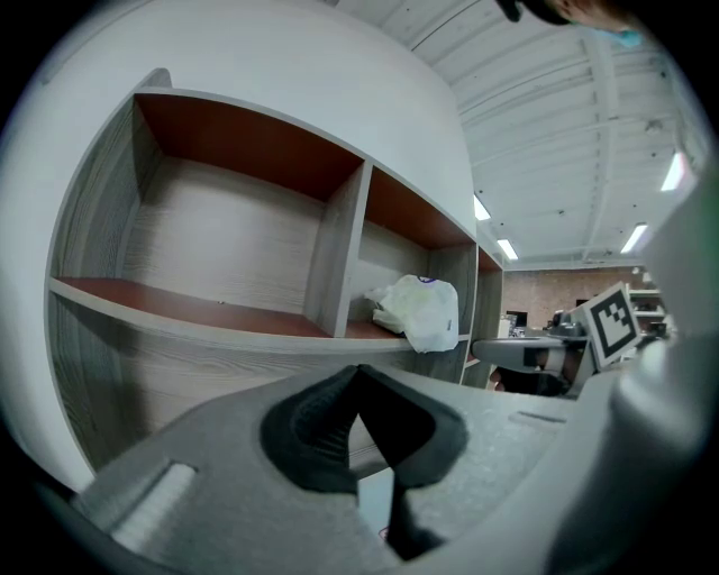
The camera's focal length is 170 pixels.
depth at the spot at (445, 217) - 10.6 inches.
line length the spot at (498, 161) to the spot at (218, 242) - 102.1 inches.
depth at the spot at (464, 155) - 26.1 inches.
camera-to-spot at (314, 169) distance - 7.9 inches.
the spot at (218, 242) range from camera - 7.9 inches.
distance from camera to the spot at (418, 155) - 17.4 inches.
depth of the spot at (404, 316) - 8.0 inches.
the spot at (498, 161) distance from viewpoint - 54.9 inches.
